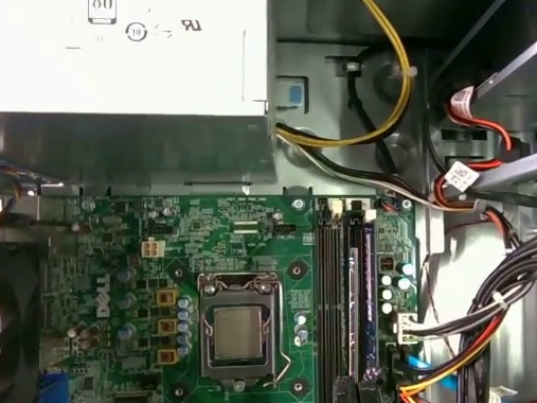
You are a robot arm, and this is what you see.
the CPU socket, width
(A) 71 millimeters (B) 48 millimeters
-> B
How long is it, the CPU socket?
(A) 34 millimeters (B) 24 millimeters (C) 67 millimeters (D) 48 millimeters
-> C
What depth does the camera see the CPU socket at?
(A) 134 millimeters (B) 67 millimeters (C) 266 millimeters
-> C
